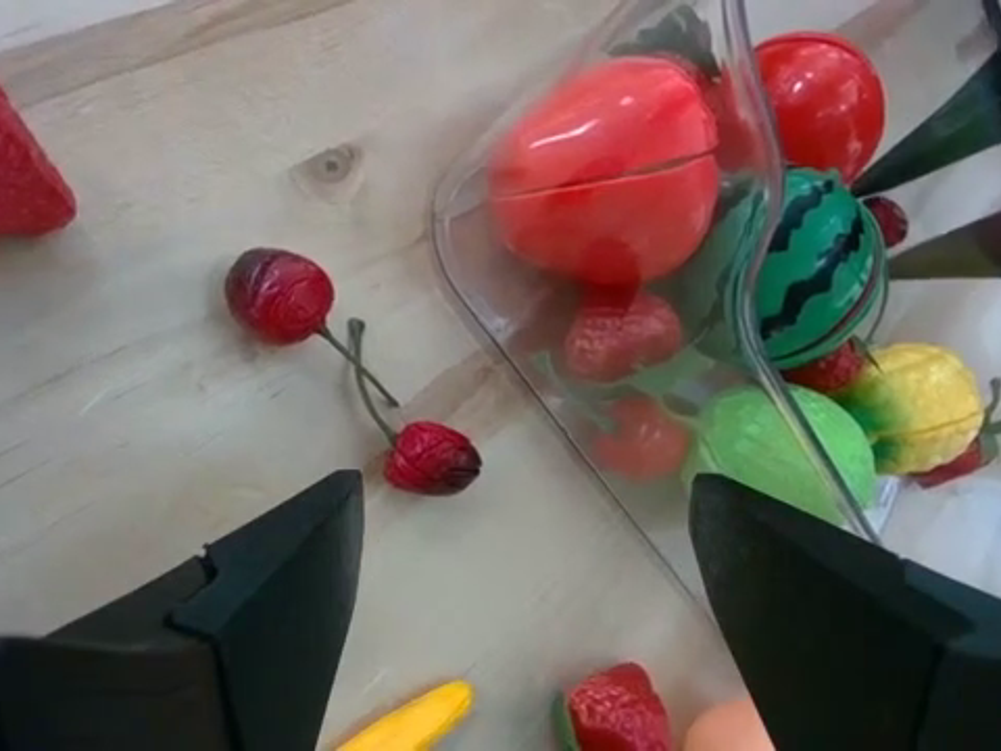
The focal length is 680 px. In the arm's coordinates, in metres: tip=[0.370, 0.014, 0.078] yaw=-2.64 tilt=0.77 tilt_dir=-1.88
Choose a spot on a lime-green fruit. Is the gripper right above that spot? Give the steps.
Lime-green fruit: pixel (776, 443)
Where the gripper would land: (346, 495)
Gap right in the image ≈ 0.107 m
Gap up in the image ≈ 0.014 m
Image right, in the arm's axes = (cos(yaw), sin(yaw)) = (cos(-2.64), sin(-2.64)) = (-0.877, -0.481)
Image up, in the arm's axes = (-sin(yaw), cos(yaw)) = (0.481, -0.877)
Move = gap right · image right + gap up · image up = 0.107 · (-0.877, -0.481) + 0.014 · (0.481, -0.877) = (-0.087, -0.064) m
Goal = tip + move = (0.370, 0.014) + (-0.087, -0.064) = (0.283, -0.050) m
Distance to move = √((-0.087)² + (-0.064)²) = 0.108 m
Lined up (within 0.02 m)? 0.108 ≥ 0.02, so no
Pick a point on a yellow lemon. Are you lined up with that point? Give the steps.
Yellow lemon: pixel (916, 401)
Where the gripper would land: (346, 495)
Gap right in the image ≈ 0.191 m
Gap up in the image ≈ 0.031 m
Image right, in the arm's axes = (cos(yaw), sin(yaw)) = (cos(-2.64), sin(-2.64)) = (-0.877, -0.481)
Image up, in the arm's axes = (-sin(yaw), cos(yaw)) = (0.481, -0.877)
Move = gap right · image right + gap up · image up = 0.191 · (-0.877, -0.481) + 0.031 · (0.481, -0.877) = (-0.153, -0.119) m
Goal = tip + move = (0.370, 0.014) + (-0.153, -0.119) = (0.217, -0.105) m
Distance to move = √((-0.153)² + (-0.119)²) = 0.194 m
Lined up (within 0.02 m)? 0.194 ≥ 0.02, so no
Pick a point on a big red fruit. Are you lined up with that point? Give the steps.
Big red fruit: pixel (605, 161)
Where the gripper would land: (346, 495)
Gap right in the image ≈ 0.039 m
Gap up in the image ≈ 0.077 m
Image right, in the arm's axes = (cos(yaw), sin(yaw)) = (cos(-2.64), sin(-2.64)) = (-0.877, -0.481)
Image up, in the arm's axes = (-sin(yaw), cos(yaw)) = (0.481, -0.877)
Move = gap right · image right + gap up · image up = 0.039 · (-0.877, -0.481) + 0.077 · (0.481, -0.877) = (0.003, -0.086) m
Goal = tip + move = (0.370, 0.014) + (0.003, -0.086) = (0.373, -0.072) m
Distance to move = √(0.003² + (-0.086)²) = 0.086 m
Lined up (within 0.02 m)? 0.086 ≥ 0.02, so no
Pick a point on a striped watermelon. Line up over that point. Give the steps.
Striped watermelon: pixel (820, 255)
Where the gripper would land: (346, 495)
Gap right in the image ≈ 0.101 m
Gap up in the image ≈ 0.062 m
Image right, in the arm's axes = (cos(yaw), sin(yaw)) = (cos(-2.64), sin(-2.64)) = (-0.877, -0.481)
Image up, in the arm's axes = (-sin(yaw), cos(yaw)) = (0.481, -0.877)
Move = gap right · image right + gap up · image up = 0.101 · (-0.877, -0.481) + 0.062 · (0.481, -0.877) = (-0.059, -0.103) m
Goal = tip + move = (0.370, 0.014) + (-0.059, -0.103) = (0.311, -0.089) m
Distance to move = √((-0.059)² + (-0.103)²) = 0.119 m
Lined up already (within 0.02 m)? 0.119 ≥ 0.02, so no
